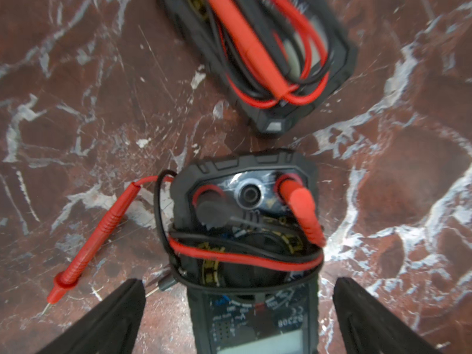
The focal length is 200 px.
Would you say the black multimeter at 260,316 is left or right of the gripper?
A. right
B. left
A. right
